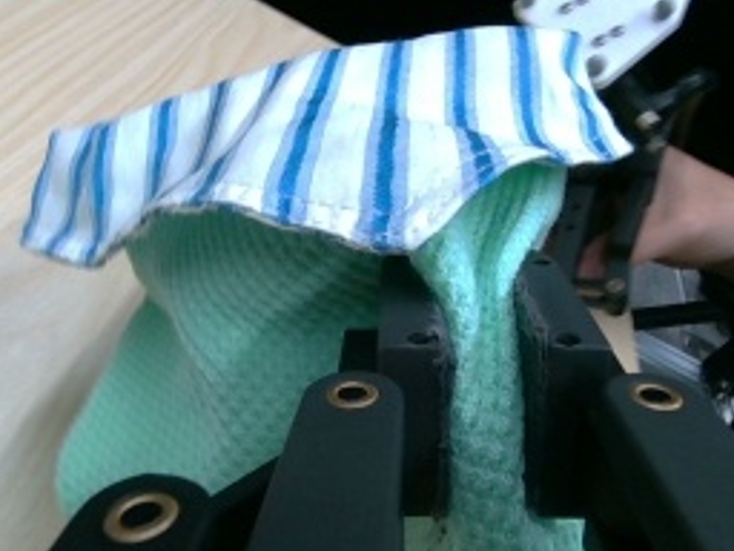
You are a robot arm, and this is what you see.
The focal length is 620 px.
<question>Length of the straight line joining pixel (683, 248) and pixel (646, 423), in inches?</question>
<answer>Close to 9.9 in.</answer>
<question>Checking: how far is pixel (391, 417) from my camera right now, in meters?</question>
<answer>Its depth is about 0.067 m.</answer>
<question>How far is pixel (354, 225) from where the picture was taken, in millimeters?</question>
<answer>Approximately 86 mm.</answer>
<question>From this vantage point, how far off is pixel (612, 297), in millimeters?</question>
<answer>236 mm or so.</answer>
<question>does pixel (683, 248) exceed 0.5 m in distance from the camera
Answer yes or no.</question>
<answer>No</answer>
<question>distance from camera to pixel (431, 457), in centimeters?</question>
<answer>Pixel (431, 457) sits about 8.0 cm away.</answer>
